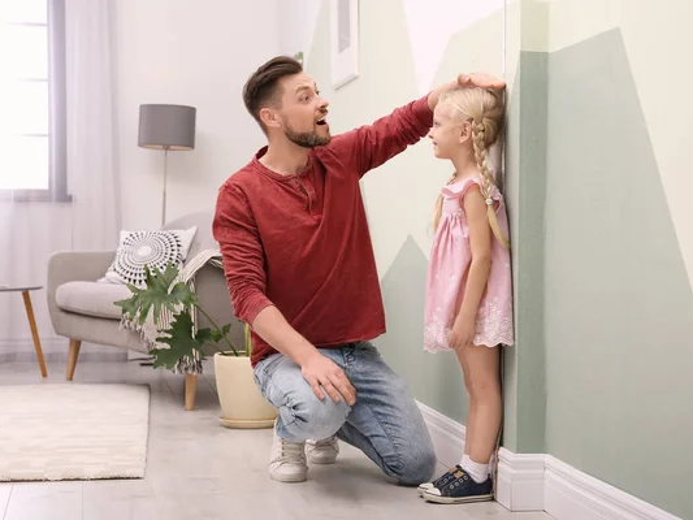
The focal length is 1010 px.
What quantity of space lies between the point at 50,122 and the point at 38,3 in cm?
65

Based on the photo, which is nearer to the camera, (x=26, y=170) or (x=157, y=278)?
(x=157, y=278)

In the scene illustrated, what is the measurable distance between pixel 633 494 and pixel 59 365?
12.6 ft

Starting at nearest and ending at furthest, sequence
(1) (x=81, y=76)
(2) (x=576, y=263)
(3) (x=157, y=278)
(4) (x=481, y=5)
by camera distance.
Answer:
1. (2) (x=576, y=263)
2. (4) (x=481, y=5)
3. (3) (x=157, y=278)
4. (1) (x=81, y=76)

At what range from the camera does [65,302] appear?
4242mm

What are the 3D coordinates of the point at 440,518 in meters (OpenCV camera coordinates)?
(0.20, 0.54, 2.12)

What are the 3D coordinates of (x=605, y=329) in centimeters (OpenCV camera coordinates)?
(49, 13, 190)

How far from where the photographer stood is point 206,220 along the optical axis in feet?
15.4

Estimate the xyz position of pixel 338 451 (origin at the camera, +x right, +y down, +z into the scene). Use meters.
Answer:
(-0.02, 0.53, 2.80)

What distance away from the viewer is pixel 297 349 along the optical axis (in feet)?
7.59

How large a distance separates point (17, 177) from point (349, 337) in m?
3.37

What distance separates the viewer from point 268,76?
2.55m

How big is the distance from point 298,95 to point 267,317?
583mm

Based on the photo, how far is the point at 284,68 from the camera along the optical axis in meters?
2.55

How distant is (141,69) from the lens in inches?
215

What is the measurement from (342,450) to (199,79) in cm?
313

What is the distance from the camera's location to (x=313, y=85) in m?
2.56

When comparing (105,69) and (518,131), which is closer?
(518,131)

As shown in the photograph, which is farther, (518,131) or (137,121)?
(137,121)

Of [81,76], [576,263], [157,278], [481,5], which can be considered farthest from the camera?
[81,76]

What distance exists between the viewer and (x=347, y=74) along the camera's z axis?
12.3 feet

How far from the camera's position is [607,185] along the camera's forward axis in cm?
189

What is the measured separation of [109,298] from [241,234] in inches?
68.8
